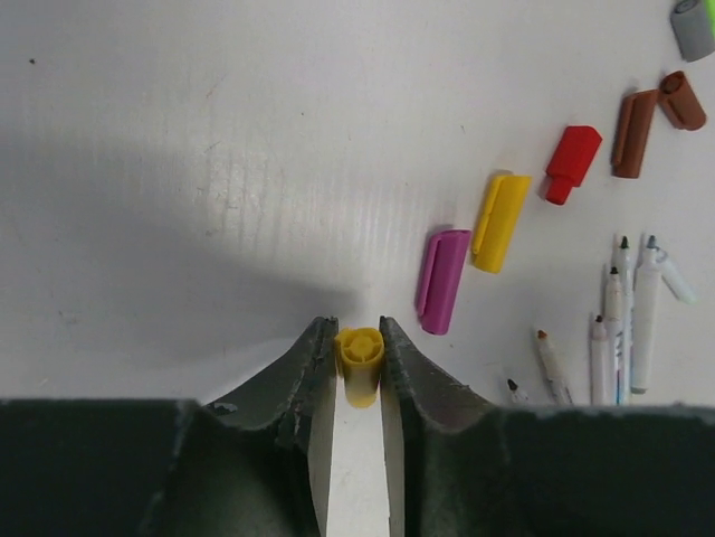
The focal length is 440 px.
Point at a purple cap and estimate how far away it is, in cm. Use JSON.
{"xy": [448, 246], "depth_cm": 16.4}
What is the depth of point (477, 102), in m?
0.164
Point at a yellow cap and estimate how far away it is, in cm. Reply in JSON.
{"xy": [507, 190], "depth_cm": 17.4}
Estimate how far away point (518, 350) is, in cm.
21.9
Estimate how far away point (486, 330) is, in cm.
20.2
